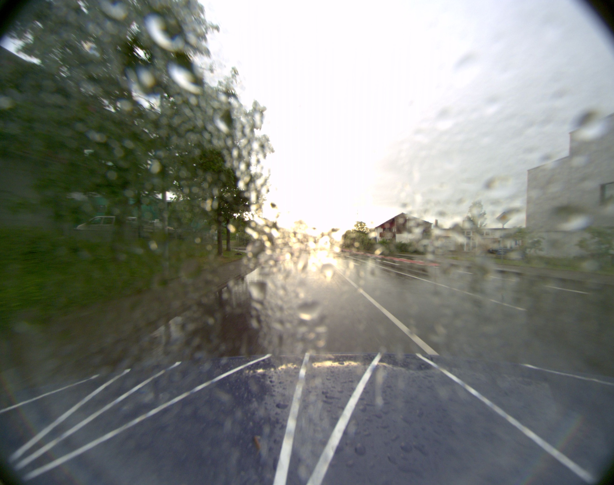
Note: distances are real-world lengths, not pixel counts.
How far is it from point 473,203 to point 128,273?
28.6 meters

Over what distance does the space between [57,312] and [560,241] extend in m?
36.1

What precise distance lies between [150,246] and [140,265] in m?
4.53

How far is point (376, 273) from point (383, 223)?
48.7 meters

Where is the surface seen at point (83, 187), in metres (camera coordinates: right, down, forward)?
(-4.56, -1.16, 4.37)

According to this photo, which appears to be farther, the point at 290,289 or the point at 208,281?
the point at 208,281

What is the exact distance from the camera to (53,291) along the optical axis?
4435 millimetres

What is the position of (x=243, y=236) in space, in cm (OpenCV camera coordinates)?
(-1315, -168, 4385)

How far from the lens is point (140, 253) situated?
10823 mm

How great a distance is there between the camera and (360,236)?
1862 inches

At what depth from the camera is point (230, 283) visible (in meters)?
8.42

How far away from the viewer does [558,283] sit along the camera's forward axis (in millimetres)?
8030

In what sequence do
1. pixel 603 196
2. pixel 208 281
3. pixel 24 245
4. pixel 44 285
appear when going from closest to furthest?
1. pixel 44 285
2. pixel 24 245
3. pixel 208 281
4. pixel 603 196

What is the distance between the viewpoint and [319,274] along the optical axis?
1085cm

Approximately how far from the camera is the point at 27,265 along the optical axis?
5.19 meters

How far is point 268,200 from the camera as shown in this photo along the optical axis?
25044 mm

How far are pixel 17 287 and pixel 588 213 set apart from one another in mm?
28557

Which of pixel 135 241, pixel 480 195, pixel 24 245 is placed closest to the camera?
pixel 24 245

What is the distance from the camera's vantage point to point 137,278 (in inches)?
257

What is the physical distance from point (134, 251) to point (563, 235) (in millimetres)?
36632

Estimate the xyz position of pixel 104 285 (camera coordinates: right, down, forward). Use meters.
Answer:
(-5.19, 1.05, 5.50)

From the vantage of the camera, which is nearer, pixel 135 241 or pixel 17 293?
pixel 17 293

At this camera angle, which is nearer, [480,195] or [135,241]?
[135,241]
